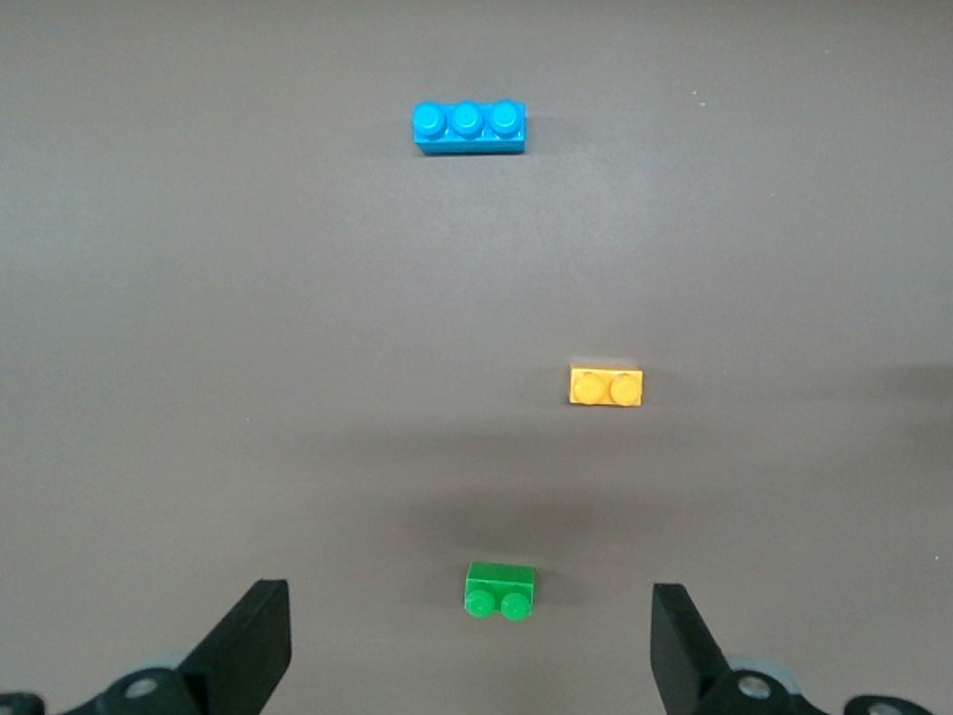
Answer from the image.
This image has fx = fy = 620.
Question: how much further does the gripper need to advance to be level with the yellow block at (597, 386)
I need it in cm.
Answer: 37.1

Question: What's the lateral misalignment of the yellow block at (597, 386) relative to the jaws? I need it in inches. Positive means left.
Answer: -3.3

